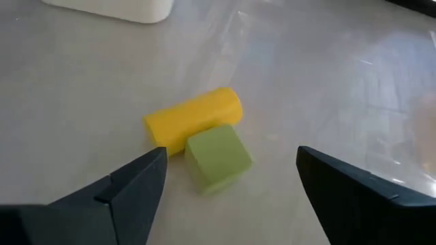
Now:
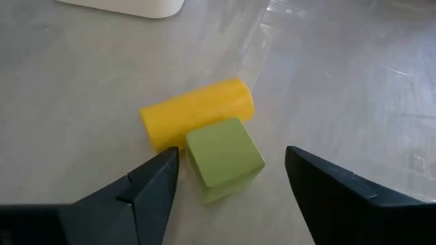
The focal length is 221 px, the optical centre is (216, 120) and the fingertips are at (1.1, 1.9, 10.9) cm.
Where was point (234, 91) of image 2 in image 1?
[226, 99]
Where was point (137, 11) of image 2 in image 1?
[130, 17]
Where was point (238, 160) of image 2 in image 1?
[232, 161]
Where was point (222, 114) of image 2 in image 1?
[216, 120]
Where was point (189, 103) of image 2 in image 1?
[187, 111]
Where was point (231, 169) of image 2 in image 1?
[227, 168]
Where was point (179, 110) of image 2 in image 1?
[180, 118]
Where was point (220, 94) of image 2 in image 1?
[214, 102]
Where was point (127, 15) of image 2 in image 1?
[119, 20]
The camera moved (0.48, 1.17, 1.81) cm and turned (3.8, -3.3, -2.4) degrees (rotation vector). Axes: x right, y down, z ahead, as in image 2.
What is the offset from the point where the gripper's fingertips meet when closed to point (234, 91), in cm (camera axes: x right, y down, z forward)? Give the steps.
In image 1: (226, 99)
Lens distortion: small
Corrected for the turn = (226, 99) rotated by (-3.8, 3.3, 2.4) degrees = (239, 114)
Parallax in y = 114 − 91 = 23 px
Pixels from centre = 114 − 120 = -6 px
Depth = (focal length × move down − pixels from centre × move ahead) / parallax = (221 × 1.17 − (-6) × 1.81) / 23 = (258.57 − (-10.86)) / 23 = 269.43 / 23 = 11.7 cm
Right of the camera = (x − centre x) × depth / focal length = (234 − 216) × 11.7 / 221 = 1.0 cm
Down from the camera = (y − centre y) × depth / focal length = (91 − 120) × 11.7 / 221 = -1.5 cm
Offset = (right, down, depth) − fingertips = (1.0, -1.5, 11.7) − (1.1, 1.9, 10.9) = (-0.1, -3.4, 0.8) cm
If I closed now, would that point be between the fingertips? no
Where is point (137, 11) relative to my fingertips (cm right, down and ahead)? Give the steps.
In image 1: (130, 17)
Lens distortion: small
Corrected for the turn = (130, 17) rotated by (-3.8, 3.3, 2.4) degrees = (150, 33)
Parallax in y = 33 − 11 = 22 px
Pixels from centre = 33 − 120 = -87 px
Depth = (focal length × move down − pixels from centre × move ahead) / parallax = (221 × 1.17 − (-87) × 1.81) / 22 = (258.57 − (-157.47)) / 22 = 416.04 / 22 = 18.9 cm
Right of the camera ≈ -6.9 cm
Down from the camera ≈ -9.4 cm
Offset = (right, down, depth) − fingertips = (-6.9, -9.4, 18.9) − (1.1, 1.9, 10.9) = (-8.0, -11.3, 8.0) cm
If I closed now, would that point be between the fingertips? no
